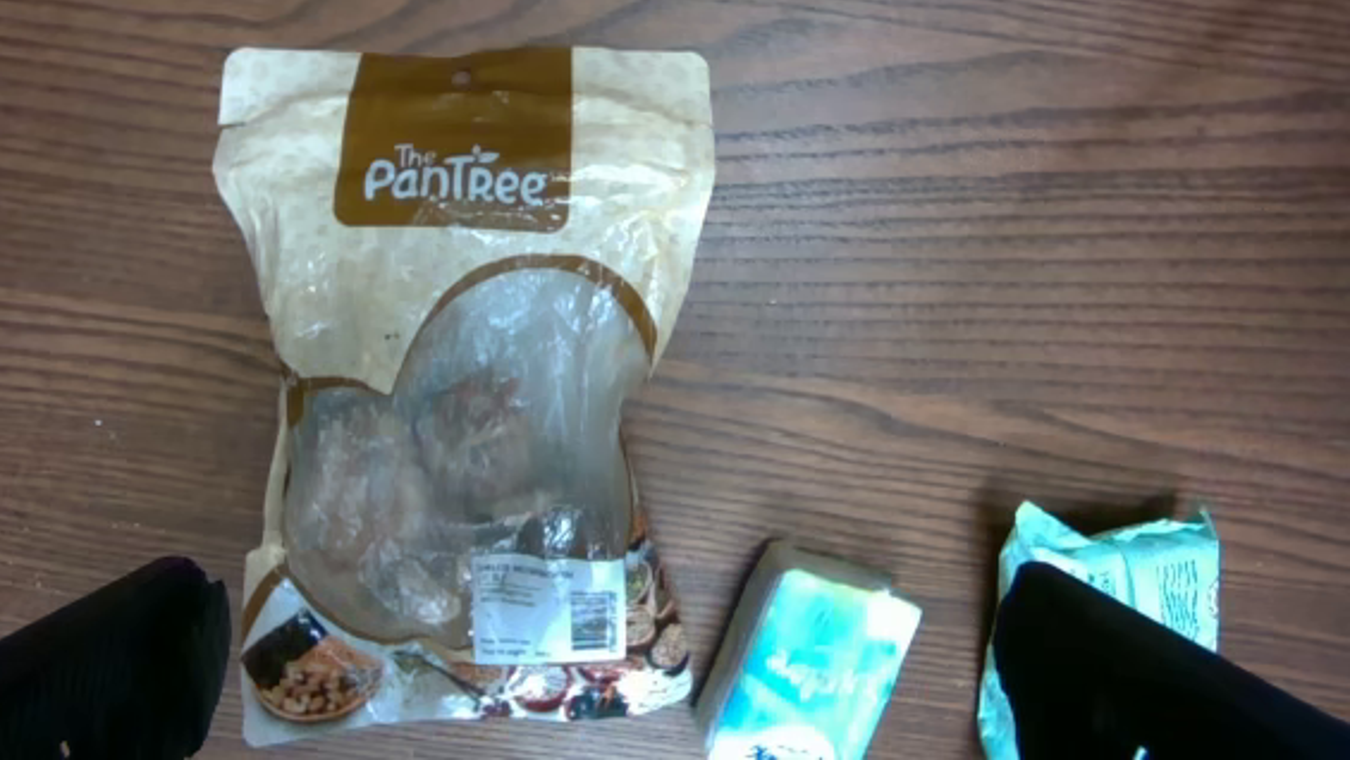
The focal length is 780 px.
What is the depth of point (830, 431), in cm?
27.2
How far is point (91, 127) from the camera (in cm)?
25.5
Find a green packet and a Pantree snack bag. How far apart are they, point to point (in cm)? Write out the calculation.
Green packet: at (820, 627), depth ≈ 25.3 cm
Pantree snack bag: at (467, 194), depth ≈ 22.9 cm
Gap across the image ≈ 17.7 cm
Depth gap = 25.3 - 22.9 = 2.4 cm
Distance = √(gap across the image² + depth gap²) = √(17.7² + 2.4²) = 17.9 cm
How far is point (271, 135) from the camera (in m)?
0.230
